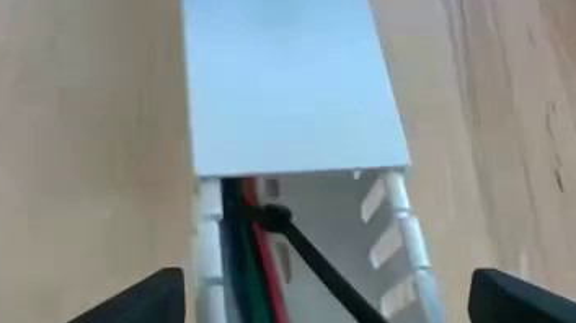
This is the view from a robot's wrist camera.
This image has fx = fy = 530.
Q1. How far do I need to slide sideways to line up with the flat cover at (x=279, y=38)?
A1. left: 0.3 in

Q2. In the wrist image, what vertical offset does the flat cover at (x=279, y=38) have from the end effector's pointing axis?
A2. up: 1.9 in

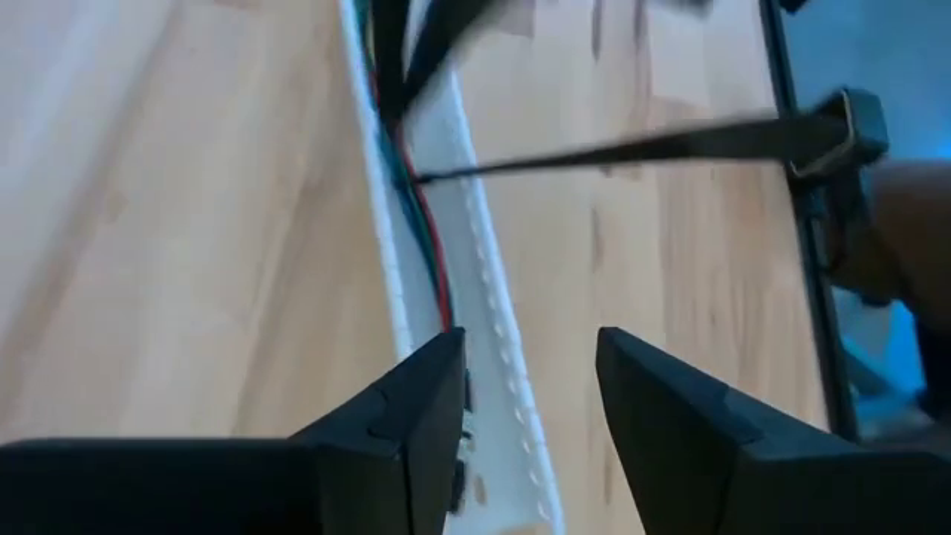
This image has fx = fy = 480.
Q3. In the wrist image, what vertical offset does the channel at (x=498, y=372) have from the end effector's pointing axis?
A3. down: 2.9 in

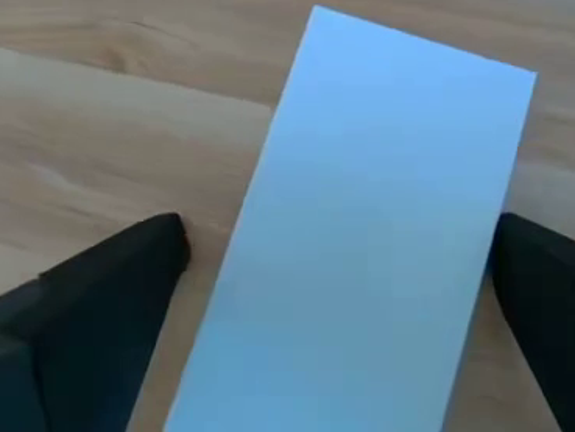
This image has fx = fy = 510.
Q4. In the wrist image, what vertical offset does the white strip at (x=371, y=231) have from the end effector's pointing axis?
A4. up: 0.3 in

